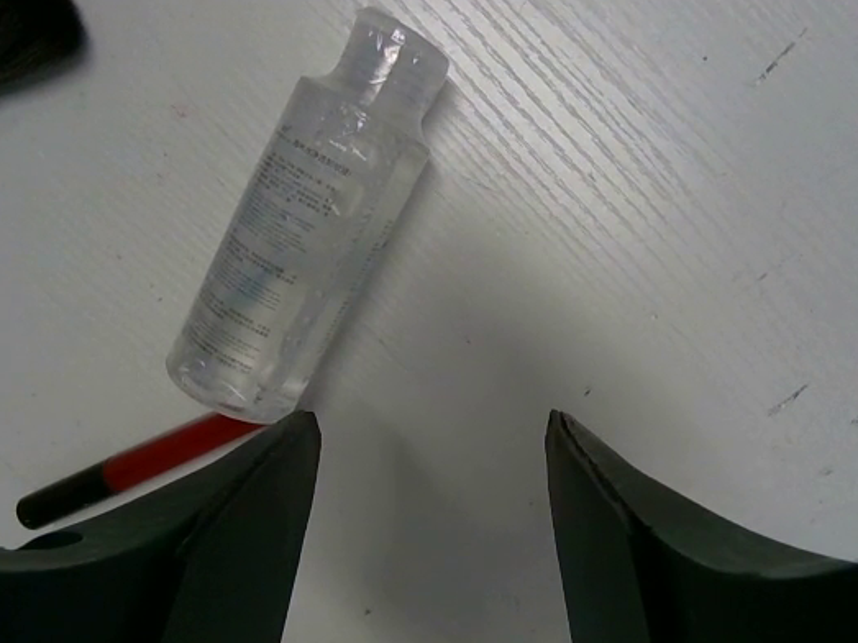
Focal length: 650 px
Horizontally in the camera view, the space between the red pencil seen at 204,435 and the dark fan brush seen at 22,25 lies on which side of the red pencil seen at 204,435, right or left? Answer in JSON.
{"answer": "left"}
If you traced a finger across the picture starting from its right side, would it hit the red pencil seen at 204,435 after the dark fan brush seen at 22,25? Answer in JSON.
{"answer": "no"}
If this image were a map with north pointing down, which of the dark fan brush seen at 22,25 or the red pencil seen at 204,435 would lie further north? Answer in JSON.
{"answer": "the red pencil"}
